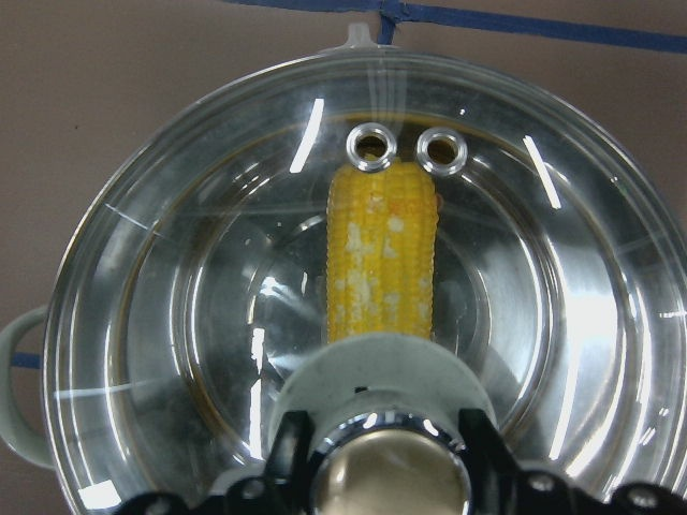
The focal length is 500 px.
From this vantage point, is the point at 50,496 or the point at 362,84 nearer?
the point at 362,84

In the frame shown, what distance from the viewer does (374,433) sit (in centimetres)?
12.2

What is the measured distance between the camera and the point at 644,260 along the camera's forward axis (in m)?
0.178

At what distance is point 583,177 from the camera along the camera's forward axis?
17.7 centimetres

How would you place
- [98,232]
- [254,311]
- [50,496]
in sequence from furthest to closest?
1. [50,496]
2. [254,311]
3. [98,232]

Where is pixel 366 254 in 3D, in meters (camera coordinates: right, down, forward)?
(0.009, -0.001, 0.215)

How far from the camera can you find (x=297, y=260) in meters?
0.277

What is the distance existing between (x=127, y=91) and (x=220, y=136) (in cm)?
15.5

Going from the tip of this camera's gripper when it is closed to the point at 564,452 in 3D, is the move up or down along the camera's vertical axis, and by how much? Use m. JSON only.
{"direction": "down", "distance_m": 0.028}

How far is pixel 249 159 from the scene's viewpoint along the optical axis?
0.200 metres

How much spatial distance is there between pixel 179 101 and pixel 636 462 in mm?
294

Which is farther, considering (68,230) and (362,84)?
(68,230)

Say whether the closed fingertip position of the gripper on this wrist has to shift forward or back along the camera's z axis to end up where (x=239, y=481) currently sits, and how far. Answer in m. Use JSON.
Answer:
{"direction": "back", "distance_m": 0.048}

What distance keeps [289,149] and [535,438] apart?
0.577 ft

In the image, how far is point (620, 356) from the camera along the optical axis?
0.644ft

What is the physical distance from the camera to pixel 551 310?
241mm

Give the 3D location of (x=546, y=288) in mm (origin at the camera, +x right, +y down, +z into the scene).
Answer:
(96, 15, 240)

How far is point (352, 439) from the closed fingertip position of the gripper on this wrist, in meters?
0.042

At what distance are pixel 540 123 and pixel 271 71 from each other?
94mm

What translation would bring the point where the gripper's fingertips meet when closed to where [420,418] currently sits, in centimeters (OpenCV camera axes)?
(0.7, -1.7, -3.5)

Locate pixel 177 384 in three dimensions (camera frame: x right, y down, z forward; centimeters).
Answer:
(-7.6, 5.8, 22.7)

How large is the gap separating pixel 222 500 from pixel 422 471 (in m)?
0.047

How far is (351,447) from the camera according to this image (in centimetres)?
12.1

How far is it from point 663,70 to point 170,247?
0.296 meters

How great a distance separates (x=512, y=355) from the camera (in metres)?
0.260

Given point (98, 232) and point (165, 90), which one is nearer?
point (98, 232)

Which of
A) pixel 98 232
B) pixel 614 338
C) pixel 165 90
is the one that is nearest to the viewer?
pixel 98 232
